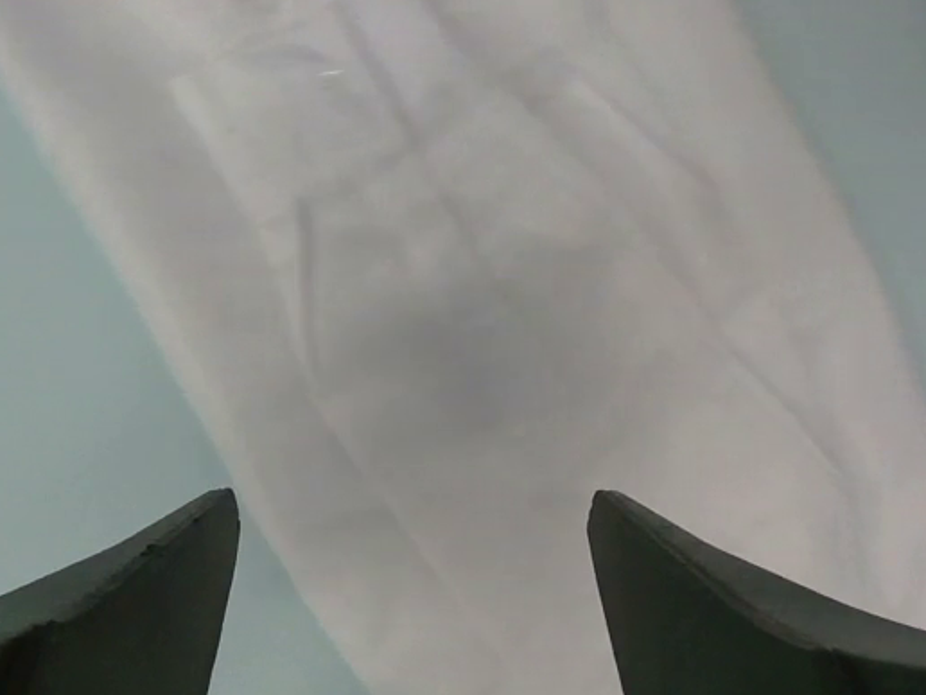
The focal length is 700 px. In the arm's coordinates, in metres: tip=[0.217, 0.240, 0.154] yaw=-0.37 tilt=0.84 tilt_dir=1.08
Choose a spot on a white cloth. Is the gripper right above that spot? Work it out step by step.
White cloth: pixel (474, 259)
Spot straight below the gripper: (375, 452)
Offset right in the image ≈ 0.039 m
Offset up in the image ≈ 0.074 m
Image right, in the arm's axes = (cos(yaw), sin(yaw)) = (cos(-0.37), sin(-0.37)) = (0.932, -0.362)
Image up, in the arm's axes = (-sin(yaw), cos(yaw)) = (0.362, 0.932)
Move = offset right × image right + offset up × image up = 0.039 × (0.932, -0.362) + 0.074 × (0.362, 0.932) = (0.063, 0.055) m
Target = tip + move = (0.217, 0.240) + (0.063, 0.055) = (0.280, 0.295) m
Distance to move = √(0.063² + 0.055²) = 0.084 m
Lined up (within 0.02 m)? 0.084 ≥ 0.02, so no
